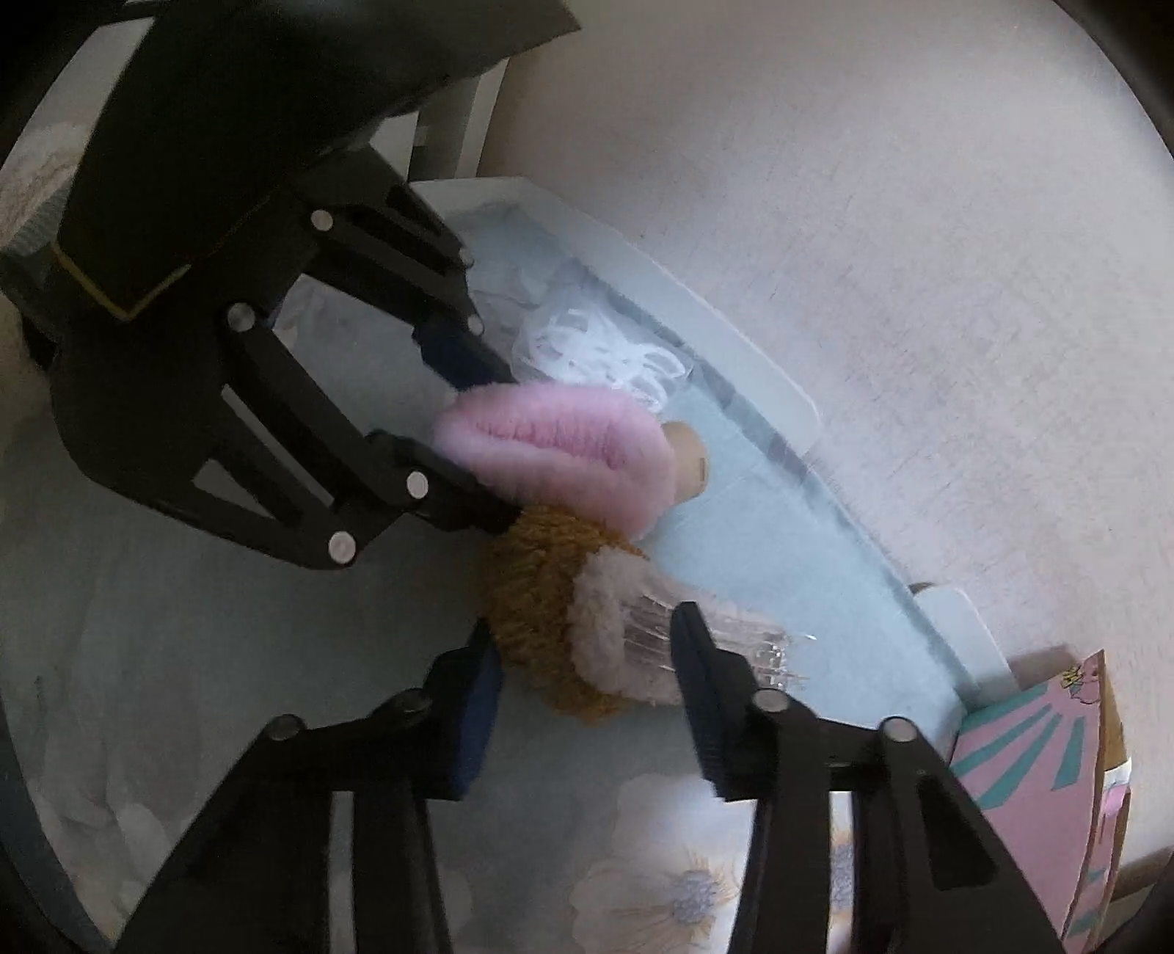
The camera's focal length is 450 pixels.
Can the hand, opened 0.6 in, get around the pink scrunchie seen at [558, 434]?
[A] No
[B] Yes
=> [A]
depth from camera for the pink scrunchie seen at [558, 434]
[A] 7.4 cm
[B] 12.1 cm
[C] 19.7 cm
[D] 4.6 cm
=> [B]
